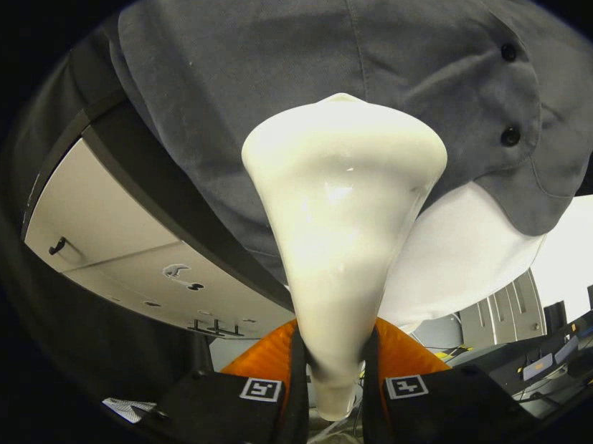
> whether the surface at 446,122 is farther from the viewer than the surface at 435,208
no
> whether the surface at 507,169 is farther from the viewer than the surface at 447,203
no
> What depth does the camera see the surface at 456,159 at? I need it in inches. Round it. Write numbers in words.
five inches
